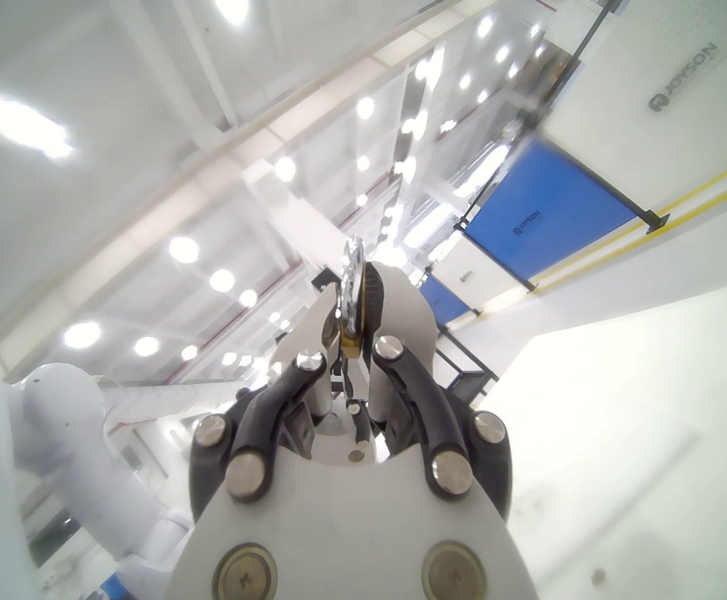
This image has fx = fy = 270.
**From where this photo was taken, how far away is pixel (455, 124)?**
Approximately 608.8 centimeters

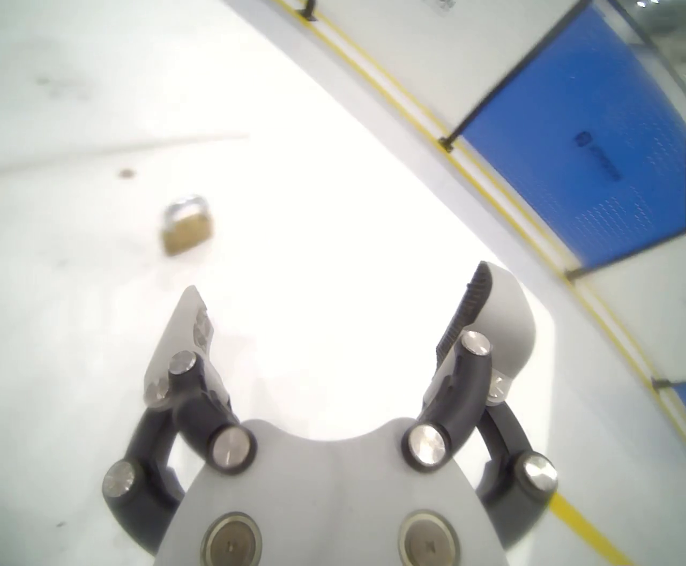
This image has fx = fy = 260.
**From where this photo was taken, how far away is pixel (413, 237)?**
Approximately 37.6 centimeters

